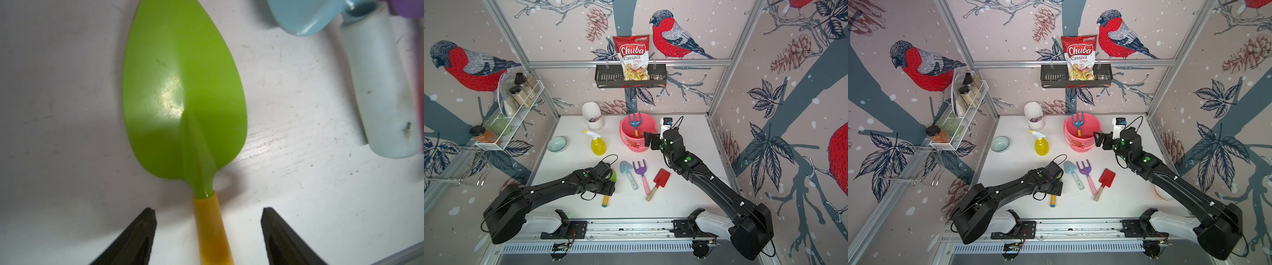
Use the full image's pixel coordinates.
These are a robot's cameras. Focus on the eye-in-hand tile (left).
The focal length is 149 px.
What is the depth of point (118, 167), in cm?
9.6
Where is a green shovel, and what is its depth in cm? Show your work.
Position in the image: (183, 91)
Opposite edges: (127, 132), (247, 132)
Size in the image = 247 - 127 = 120 px
True size ~ 7.1 cm
Distance = focal length * true size / size in the image = 149 * 7.1 / 120 = 8.8 cm
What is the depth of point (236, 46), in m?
0.09
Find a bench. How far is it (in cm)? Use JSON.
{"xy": [298, 183], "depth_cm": 11.9}
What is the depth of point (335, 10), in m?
0.07
